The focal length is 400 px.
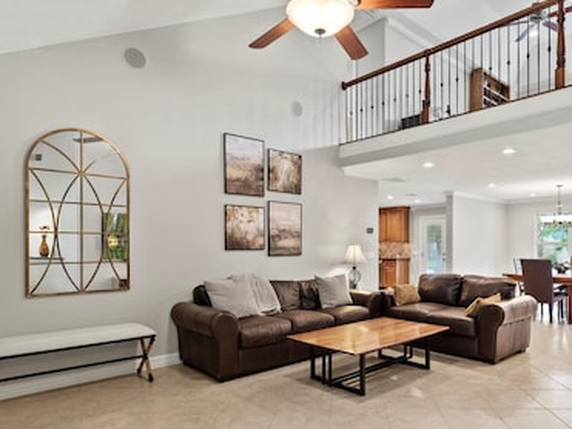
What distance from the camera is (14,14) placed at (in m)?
3.37

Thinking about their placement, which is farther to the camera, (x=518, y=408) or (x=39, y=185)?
(x=39, y=185)

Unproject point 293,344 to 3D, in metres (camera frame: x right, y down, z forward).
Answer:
(0.11, 1.40, 4.20)

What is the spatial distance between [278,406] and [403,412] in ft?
3.20

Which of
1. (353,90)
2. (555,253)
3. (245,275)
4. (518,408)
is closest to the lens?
(518,408)

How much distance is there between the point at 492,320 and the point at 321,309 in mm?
2059

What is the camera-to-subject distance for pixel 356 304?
5140mm

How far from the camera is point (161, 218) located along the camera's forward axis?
4.55 m

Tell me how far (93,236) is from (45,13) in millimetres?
1884

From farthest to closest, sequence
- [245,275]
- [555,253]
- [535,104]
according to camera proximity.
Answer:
[555,253]
[245,275]
[535,104]

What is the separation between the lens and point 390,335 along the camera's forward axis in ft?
11.7

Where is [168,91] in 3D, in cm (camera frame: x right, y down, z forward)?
(-122, -132, 469)

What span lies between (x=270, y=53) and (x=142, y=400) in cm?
436

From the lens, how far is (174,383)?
382 cm

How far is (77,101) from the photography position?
4.14m

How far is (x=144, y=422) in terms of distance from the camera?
2999mm

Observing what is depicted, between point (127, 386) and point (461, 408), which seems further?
point (127, 386)

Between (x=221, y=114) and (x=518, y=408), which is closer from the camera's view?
(x=518, y=408)

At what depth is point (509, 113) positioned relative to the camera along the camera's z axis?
158 inches

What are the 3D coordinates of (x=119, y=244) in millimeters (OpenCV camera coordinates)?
(-1612, 320, 4271)

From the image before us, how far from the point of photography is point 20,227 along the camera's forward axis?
3.82 metres

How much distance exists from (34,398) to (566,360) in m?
5.15

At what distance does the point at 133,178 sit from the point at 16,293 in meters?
1.43
